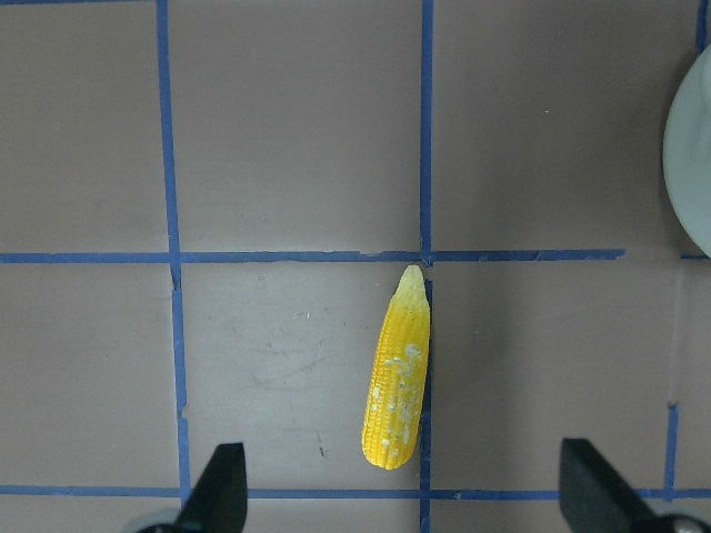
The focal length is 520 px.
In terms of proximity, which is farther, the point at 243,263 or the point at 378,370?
the point at 243,263

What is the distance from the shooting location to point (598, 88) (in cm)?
46.3

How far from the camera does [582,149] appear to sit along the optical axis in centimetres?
47.1

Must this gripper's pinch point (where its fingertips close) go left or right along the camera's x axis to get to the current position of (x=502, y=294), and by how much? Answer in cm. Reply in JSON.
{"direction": "right", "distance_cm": 12.5}

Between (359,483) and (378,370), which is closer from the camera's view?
(378,370)

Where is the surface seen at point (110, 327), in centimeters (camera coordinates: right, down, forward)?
(-24.2, 5.7, 50.3)

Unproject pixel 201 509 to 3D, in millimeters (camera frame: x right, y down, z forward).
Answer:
(-34, 52, 112)

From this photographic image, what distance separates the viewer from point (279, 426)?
513mm

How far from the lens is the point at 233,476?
132 millimetres

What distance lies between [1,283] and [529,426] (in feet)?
1.75

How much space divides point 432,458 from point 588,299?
0.710 ft

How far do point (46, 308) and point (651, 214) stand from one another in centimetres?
58.4

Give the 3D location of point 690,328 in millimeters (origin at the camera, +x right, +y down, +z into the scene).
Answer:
(316, 57, 489)

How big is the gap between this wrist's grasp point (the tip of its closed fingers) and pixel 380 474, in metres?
0.39

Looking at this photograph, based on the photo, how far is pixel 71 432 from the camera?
518 mm

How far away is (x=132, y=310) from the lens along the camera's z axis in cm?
50.1

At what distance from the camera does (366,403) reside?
19.97 inches

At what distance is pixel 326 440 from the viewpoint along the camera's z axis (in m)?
0.51

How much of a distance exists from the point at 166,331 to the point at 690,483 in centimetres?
53.9

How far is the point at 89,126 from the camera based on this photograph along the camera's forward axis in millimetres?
479

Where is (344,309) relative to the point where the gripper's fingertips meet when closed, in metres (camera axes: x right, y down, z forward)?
(-0.026, -0.018, 0.336)

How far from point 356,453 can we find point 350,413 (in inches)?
1.66

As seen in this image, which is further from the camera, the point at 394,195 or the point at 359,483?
the point at 359,483

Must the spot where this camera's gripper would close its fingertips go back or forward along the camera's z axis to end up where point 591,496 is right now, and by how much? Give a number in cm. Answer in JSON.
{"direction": "back", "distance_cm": 3.5}

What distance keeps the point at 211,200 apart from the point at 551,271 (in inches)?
12.88
